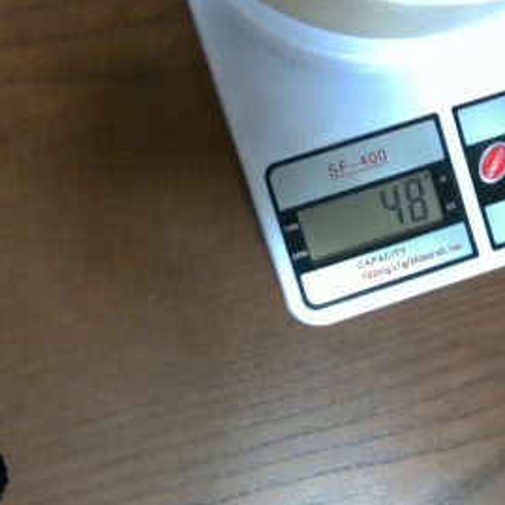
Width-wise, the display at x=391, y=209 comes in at 0.020 meters.
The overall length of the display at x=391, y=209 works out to 0.051 meters.
